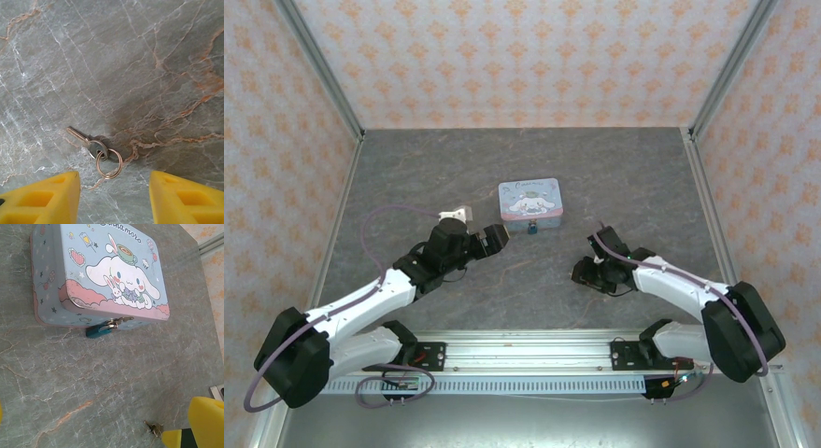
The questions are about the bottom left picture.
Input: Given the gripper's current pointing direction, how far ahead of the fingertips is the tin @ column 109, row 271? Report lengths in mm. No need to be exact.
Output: Measured along the approach axis, the fingertips are short of the tin @ column 109, row 271 by 146 mm.
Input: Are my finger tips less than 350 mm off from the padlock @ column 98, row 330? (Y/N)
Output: Y
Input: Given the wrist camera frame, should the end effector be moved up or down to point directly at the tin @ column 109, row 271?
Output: Per the wrist feed, pointing the jaws at the tin @ column 109, row 271 needs a move up.
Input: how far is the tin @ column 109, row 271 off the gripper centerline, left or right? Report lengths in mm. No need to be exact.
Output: The lateral shift required before the jaws line up with the tin @ column 109, row 271 is 15 mm to the right.
